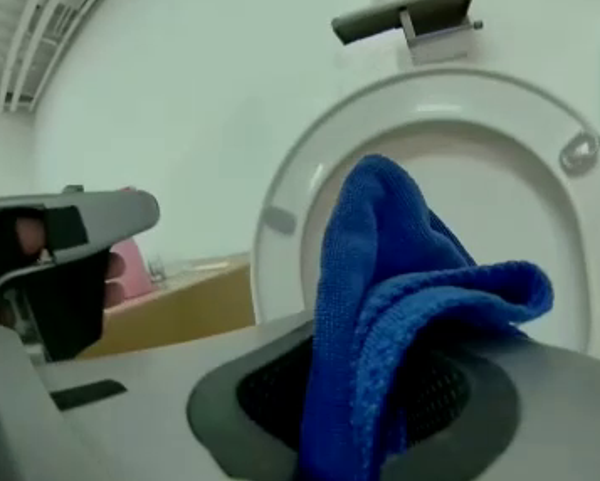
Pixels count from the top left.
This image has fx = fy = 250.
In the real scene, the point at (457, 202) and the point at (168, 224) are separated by 907 mm, point to point.
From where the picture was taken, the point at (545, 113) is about 123 mm away.
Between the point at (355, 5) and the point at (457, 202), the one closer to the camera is the point at (457, 202).
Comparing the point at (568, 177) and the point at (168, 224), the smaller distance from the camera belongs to the point at (568, 177).
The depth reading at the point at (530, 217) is 149 mm.
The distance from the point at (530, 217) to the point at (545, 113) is 89 mm.
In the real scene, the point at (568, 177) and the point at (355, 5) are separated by 635 mm, point to point.
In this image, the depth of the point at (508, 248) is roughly 163 mm.
